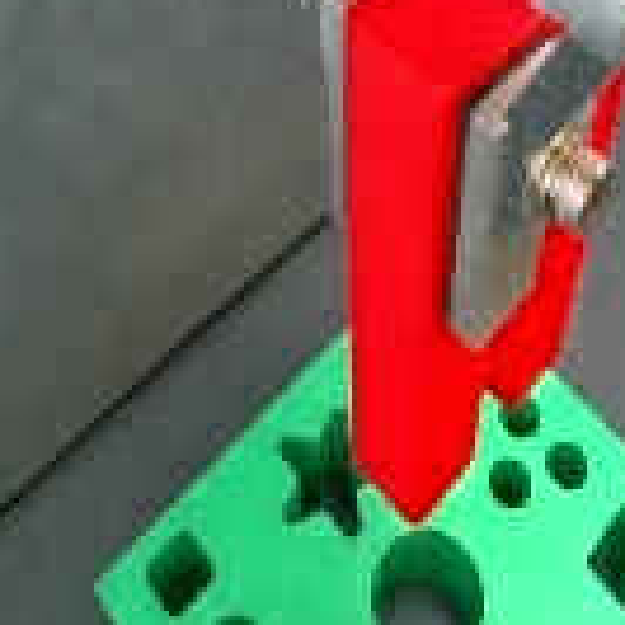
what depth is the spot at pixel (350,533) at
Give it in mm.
About 402mm
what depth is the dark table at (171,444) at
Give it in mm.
About 436mm
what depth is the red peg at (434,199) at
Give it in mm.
About 129mm
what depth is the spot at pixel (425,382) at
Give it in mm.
About 157mm
